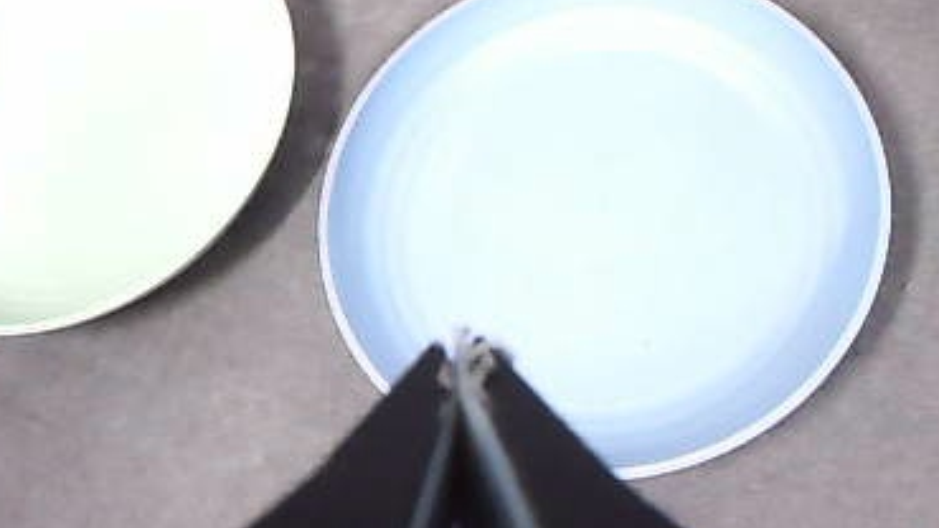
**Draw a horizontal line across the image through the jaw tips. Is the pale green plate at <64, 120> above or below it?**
Above

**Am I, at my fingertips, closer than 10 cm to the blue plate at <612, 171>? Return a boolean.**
False

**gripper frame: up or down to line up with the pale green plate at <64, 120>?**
Down

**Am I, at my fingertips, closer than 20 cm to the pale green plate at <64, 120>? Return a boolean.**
False

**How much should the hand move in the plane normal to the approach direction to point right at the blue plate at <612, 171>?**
Right 5.4 cm, down 9.2 cm

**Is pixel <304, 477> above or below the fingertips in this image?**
Below

